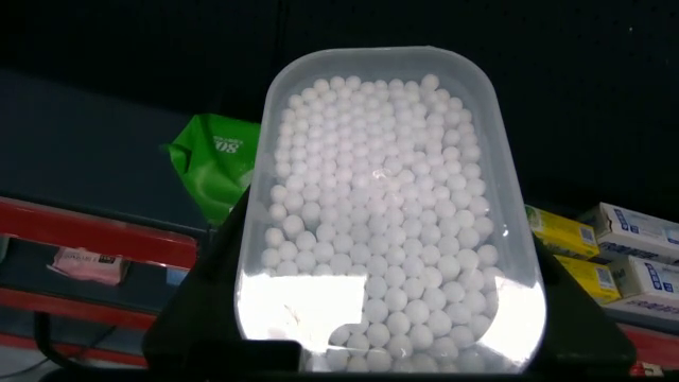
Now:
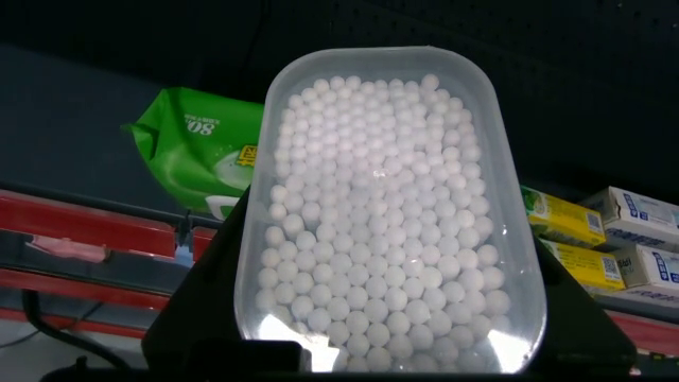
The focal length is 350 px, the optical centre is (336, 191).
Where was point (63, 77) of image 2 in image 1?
[100, 108]
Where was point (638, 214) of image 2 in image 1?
[629, 228]
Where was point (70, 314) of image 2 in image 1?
[80, 341]
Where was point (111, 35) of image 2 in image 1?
[143, 72]
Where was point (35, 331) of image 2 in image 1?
[43, 360]
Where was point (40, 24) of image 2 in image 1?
[83, 64]
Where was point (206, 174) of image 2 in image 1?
[231, 186]
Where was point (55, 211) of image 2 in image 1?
[90, 226]
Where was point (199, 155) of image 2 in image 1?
[226, 170]
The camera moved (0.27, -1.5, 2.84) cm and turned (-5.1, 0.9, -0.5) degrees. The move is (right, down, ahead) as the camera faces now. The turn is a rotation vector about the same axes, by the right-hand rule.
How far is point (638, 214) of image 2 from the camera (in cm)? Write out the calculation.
Match in image 1: (629, 228)
Lens distortion: small
With the camera's turn undone = (629, 228) rotated by (5.1, -0.9, 0.5) degrees = (618, 199)
Parallax in x = 618 - 638 = -20 px
Pixels from centre = 618 - 336 = 282 px
Depth = (focal length × move right - pixels from centre × move ahead) / parallax = (350 × 0.27 - 282 × 2.84) / (-20) = (94.5 - 800.88) / (-20) = -706.38 / (-20) = 35.3 cm
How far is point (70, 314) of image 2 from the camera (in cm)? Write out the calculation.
Match in image 1: (80, 341)
Lens distortion: small
With the camera's turn undone = (80, 341) rotated by (5.1, -0.9, 0.5) degrees = (79, 305)
Parallax in x = 79 - 70 = 9 px, too small to triangulate
Estimated depth ≈ 99.2 cm
